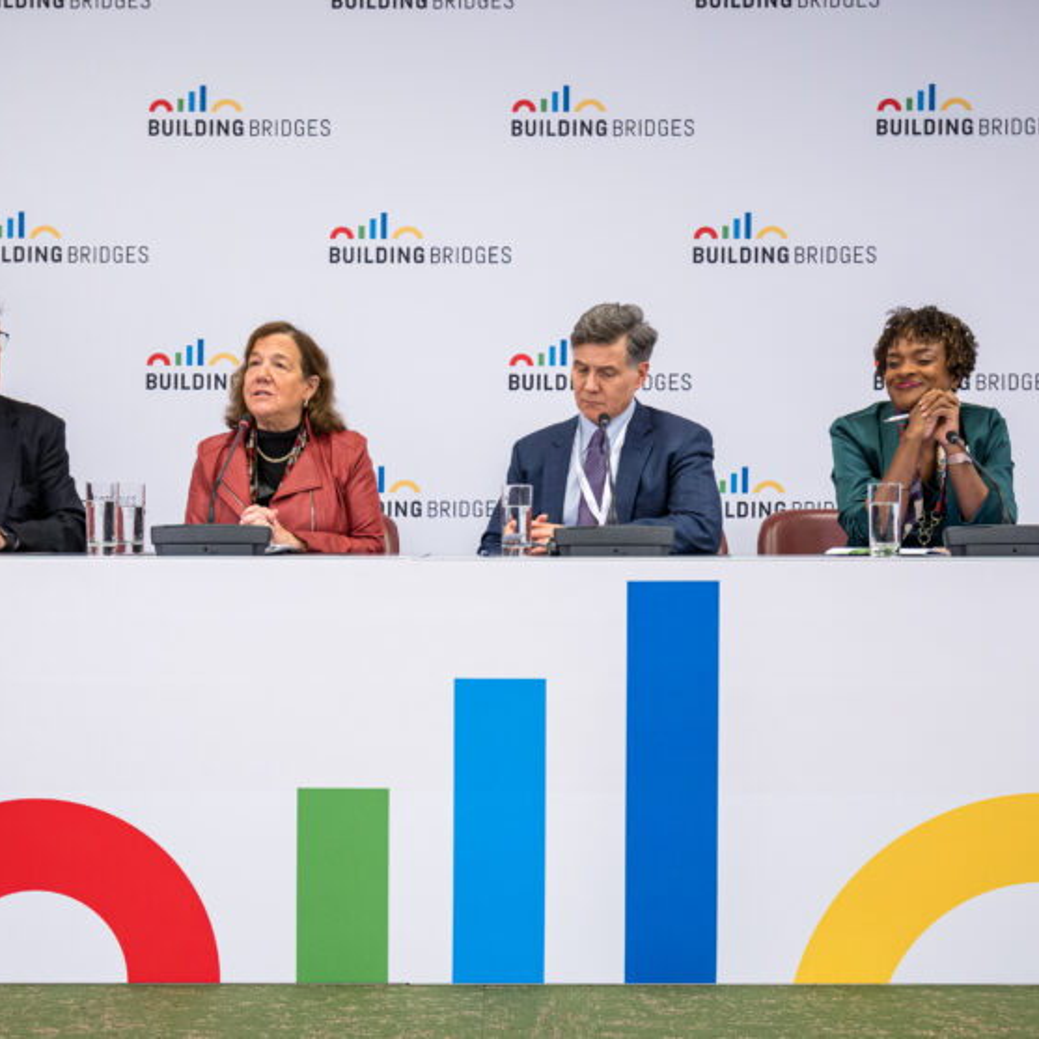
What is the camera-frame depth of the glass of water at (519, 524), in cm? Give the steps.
Edge pixels: (517, 483), (516, 556)
True size across the view ≈ 16.2 cm
Apparent size = sqrt((517 - 516)^2 + (556 - 483)^2) = 73 px
Focal length ≈ 1270 px
Depth = focal length * true size / apparent size = 1270 * 16.2 / 73 = 281.8 cm
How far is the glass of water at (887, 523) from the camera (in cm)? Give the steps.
Edge pixels: (887, 481), (887, 557)
True size across the view ≈ 15.9 cm
Apparent size = 557 - 481 = 76 px
Depth = focal length * true size / apparent size = 1270 * 15.9 / 76 = 265.7 cm
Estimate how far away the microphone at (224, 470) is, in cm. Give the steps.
Edge pixels: (237, 426), (214, 522)
True size across the view ≈ 26.9 cm
Apparent size = sqrt((237 - 214)^2 + (522 - 426)^2) = 99 px
Depth = focal length * true size / apparent size = 1270 * 26.9 / 99 = 345.1 cm
